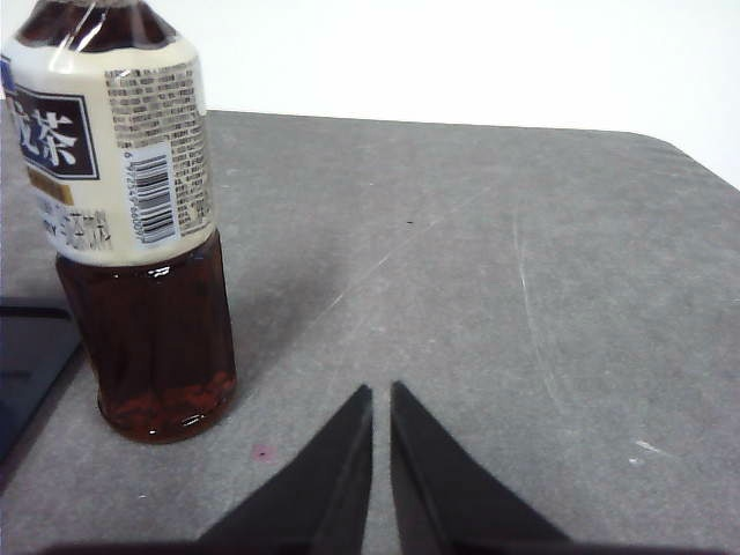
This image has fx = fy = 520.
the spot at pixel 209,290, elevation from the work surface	2.9 in.
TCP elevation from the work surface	4.6 in.
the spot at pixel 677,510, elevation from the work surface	0.0 in.
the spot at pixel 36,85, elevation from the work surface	6.4 in.
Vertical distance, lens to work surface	8.3 in.
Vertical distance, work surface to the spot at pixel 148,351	2.2 in.
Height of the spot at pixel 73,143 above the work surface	5.8 in.
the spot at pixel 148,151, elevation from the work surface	5.6 in.
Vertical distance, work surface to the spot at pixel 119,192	5.1 in.
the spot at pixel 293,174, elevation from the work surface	0.0 in.
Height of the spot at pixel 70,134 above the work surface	5.9 in.
